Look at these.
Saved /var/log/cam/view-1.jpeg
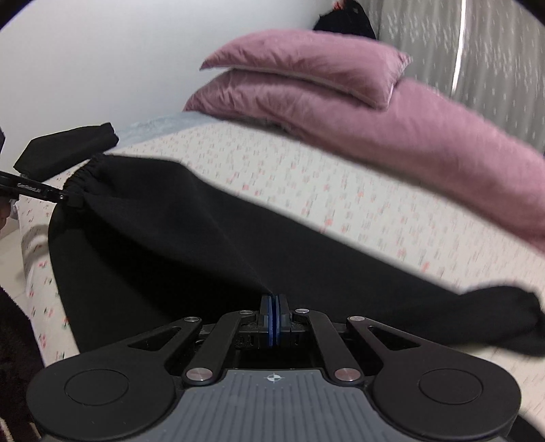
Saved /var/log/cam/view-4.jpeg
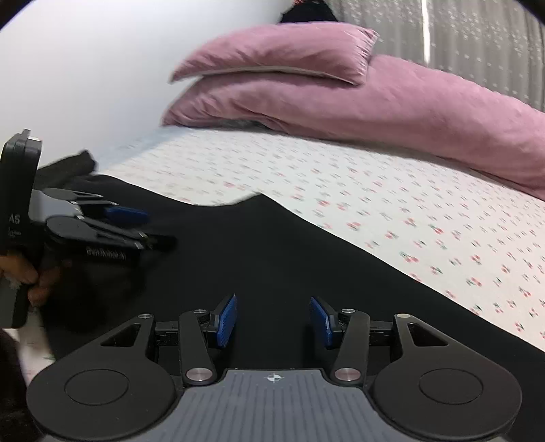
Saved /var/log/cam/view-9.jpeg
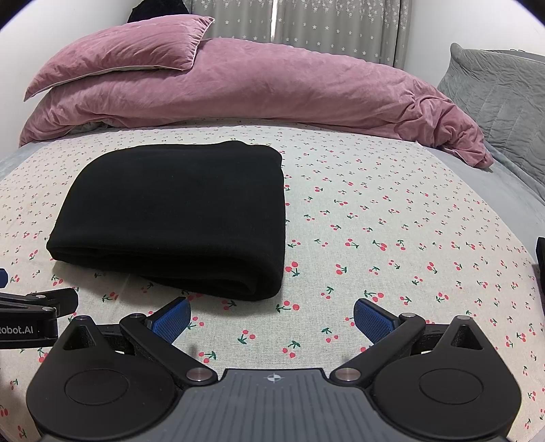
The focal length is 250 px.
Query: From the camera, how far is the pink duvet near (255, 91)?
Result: 54.7 centimetres, roughly.
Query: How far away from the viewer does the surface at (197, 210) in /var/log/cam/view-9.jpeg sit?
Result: It's 20.4 centimetres away.
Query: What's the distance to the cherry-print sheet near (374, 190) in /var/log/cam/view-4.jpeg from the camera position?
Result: I'd estimate 35.3 centimetres.
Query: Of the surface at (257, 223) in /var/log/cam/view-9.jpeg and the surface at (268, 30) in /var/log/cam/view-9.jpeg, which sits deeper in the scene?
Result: The surface at (268, 30) in /var/log/cam/view-9.jpeg is the farther one.
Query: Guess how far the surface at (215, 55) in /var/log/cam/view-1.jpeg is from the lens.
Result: Estimated at 68.7 centimetres.
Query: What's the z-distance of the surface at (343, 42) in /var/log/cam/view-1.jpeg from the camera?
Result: The depth is 55.2 centimetres.
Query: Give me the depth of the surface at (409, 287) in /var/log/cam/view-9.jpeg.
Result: It's about 21.4 centimetres away.
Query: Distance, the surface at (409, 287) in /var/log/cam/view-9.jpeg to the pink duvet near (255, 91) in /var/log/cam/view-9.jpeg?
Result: My estimate is 55.4 centimetres.
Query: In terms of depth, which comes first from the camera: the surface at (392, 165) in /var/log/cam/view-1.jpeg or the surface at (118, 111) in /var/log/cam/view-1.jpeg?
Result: I'd say the surface at (392, 165) in /var/log/cam/view-1.jpeg.
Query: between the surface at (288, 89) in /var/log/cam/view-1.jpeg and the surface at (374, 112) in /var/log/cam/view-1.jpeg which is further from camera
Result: The surface at (288, 89) in /var/log/cam/view-1.jpeg is more distant.
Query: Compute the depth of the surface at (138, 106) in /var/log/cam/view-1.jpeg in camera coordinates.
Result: It's about 114.9 centimetres away.
